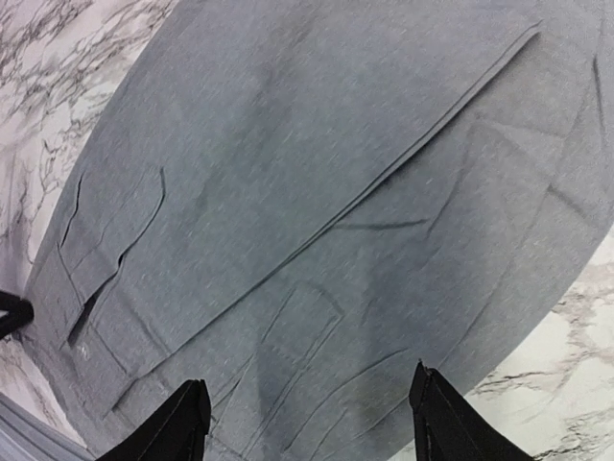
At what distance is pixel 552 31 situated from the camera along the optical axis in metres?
0.118

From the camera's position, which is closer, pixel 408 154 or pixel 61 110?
pixel 408 154

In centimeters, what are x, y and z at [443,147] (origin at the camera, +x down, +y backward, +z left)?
(-3.5, -13.3, -6.4)

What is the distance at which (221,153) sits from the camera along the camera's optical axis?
15.6 cm

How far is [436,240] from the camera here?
0.133 metres

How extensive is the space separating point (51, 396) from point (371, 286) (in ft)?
0.905

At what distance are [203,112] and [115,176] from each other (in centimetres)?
7.0

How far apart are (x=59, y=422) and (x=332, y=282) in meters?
0.271

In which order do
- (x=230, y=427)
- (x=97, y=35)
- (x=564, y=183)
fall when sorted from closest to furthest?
(x=564, y=183) < (x=230, y=427) < (x=97, y=35)

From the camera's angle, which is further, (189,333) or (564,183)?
(189,333)

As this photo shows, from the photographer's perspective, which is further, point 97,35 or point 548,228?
point 97,35

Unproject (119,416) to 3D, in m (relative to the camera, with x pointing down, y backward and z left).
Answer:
(0.127, -0.175, 0.121)

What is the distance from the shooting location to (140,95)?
6.98 inches

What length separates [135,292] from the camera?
16.7 centimetres

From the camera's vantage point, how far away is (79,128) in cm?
19.6

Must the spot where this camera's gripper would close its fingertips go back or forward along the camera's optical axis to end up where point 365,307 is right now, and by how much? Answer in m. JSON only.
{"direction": "forward", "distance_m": 0.044}

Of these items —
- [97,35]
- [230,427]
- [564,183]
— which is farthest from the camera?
[97,35]

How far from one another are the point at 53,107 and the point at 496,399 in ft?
1.175

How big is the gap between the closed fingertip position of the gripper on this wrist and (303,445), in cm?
7.5

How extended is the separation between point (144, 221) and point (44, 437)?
0.267m

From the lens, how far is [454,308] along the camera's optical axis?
0.129 m

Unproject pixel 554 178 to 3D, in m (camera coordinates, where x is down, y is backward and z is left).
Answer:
(-0.023, -0.119, -0.117)

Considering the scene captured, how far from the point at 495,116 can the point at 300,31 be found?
0.345 feet

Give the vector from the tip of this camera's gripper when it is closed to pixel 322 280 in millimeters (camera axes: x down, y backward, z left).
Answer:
(-29, -49, -9)

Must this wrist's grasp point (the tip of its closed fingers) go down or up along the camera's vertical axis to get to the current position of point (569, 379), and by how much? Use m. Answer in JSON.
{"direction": "down", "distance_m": 0.021}

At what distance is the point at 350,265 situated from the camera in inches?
5.52

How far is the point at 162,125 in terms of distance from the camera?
16.9 centimetres
